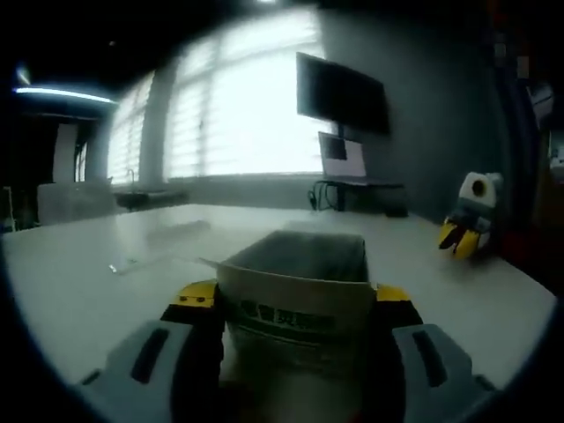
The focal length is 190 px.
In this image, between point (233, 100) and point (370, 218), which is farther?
point (233, 100)

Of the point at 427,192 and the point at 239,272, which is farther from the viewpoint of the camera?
the point at 427,192

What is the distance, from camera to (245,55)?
1.481 metres

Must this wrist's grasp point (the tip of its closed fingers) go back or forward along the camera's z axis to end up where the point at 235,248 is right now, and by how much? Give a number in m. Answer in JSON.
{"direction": "forward", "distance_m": 0.201}

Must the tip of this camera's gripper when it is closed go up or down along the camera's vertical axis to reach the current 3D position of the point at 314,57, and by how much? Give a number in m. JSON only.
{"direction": "up", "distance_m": 0.889}

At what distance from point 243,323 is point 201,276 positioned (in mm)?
148

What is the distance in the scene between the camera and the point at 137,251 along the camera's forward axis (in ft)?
0.815

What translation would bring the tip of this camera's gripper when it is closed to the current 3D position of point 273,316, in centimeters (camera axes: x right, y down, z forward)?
(-0.4, 0.6, -4.0)

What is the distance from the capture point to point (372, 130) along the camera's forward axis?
3.302 ft

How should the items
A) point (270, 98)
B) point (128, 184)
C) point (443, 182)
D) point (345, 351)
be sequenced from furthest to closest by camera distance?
point (128, 184) > point (270, 98) > point (443, 182) > point (345, 351)

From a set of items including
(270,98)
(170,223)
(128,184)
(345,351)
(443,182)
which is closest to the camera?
(345,351)

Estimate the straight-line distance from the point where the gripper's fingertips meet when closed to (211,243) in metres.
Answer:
0.270

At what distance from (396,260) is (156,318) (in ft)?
1.104

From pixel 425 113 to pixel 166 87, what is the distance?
3338 millimetres

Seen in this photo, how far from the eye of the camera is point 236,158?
5.137ft

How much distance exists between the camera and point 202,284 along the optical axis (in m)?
0.102

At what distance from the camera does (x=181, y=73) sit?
1.898m

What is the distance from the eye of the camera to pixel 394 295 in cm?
8.3

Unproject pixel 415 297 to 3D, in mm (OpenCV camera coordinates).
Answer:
(144, 101, 152)

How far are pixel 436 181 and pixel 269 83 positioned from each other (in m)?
1.572

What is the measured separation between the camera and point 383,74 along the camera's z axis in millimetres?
993

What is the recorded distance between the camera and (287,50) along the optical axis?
131.1 centimetres

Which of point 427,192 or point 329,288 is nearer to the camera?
point 329,288

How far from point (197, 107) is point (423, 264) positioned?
232.3cm

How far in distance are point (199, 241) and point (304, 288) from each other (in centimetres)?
33.3

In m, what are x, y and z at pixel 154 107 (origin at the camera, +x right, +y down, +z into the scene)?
(-2.168, -1.626, 2.135)

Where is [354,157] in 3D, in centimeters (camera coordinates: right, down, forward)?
(41.7, -30.7, 106.2)
